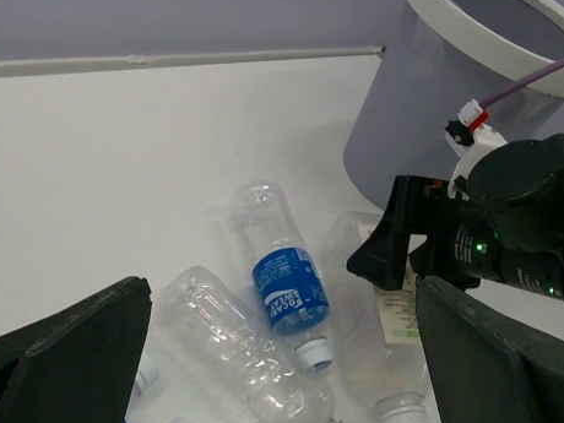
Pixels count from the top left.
1. Between the spot at pixel (434, 216) and the spot at pixel (286, 166), which is nearer the lens?
The spot at pixel (434, 216)
2. Which is the more distant of the spot at pixel (82, 146) and the spot at pixel (312, 104)?
The spot at pixel (312, 104)
3. Along the viewing direction, how far away is the spot at pixel (465, 72)? A rough figure will do. Say it as you would aloud.
Fifty centimetres
4. Say the depth of the spot at pixel (470, 212). A rough figure will do. Say it as you would aloud.
Thirty-nine centimetres
5. Straight-line distance, the spot at pixel (367, 406) to the spot at pixel (312, 104)? A rough figure will do. Say it as you would aloud.
Forty-nine centimetres
